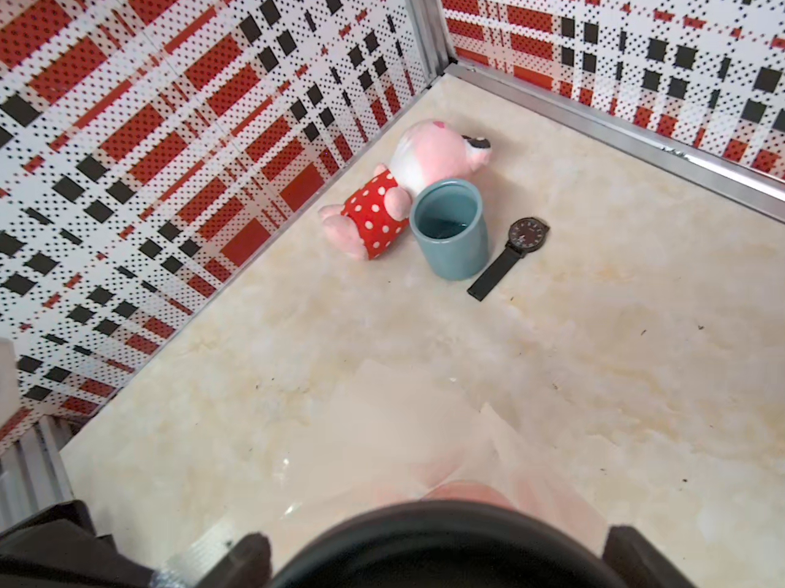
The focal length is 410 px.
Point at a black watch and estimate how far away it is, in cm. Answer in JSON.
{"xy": [526, 234], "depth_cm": 45.6}
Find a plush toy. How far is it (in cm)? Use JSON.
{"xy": [436, 154], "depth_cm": 43.5}
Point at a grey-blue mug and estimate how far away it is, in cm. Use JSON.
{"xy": [457, 208], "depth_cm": 44.4}
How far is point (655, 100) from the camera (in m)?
0.483
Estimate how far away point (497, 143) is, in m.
0.531
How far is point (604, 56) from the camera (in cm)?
48.5
